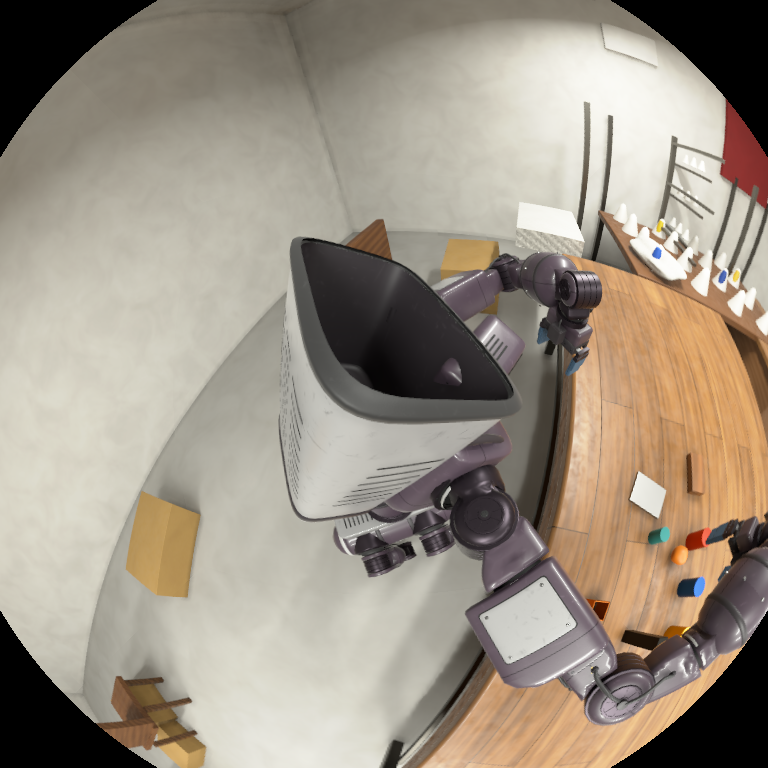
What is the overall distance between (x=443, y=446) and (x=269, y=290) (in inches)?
125.65

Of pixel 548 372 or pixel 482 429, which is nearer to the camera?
pixel 482 429

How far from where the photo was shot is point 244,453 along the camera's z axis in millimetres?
1806

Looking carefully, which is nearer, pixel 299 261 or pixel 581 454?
pixel 299 261

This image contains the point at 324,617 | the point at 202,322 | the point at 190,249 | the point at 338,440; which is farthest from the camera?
the point at 202,322

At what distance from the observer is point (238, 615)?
1.072 metres

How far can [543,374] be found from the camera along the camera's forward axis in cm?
169.5

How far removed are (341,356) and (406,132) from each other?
137.23 inches

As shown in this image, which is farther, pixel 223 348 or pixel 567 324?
pixel 223 348

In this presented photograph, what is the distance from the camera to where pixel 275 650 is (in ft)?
3.038

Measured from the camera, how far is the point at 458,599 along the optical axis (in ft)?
3.353

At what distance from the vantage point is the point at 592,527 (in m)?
0.491

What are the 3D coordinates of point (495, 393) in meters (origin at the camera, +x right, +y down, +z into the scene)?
(0.124, 0.011, 0.280)

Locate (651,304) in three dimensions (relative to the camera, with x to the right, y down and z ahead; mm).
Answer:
(1420, -422, 872)

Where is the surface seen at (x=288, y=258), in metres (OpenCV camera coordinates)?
(-1.192, -1.566, 2.958)

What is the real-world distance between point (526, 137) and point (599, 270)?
85.01 inches

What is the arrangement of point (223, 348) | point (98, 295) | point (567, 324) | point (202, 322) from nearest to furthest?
point (567, 324) < point (98, 295) < point (202, 322) < point (223, 348)

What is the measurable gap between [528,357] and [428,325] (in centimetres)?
174.3

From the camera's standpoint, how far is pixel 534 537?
0.290 m

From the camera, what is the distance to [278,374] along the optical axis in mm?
2225

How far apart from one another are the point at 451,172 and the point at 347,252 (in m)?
3.314

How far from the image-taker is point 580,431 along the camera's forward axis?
657 mm

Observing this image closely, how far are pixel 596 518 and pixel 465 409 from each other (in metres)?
0.691
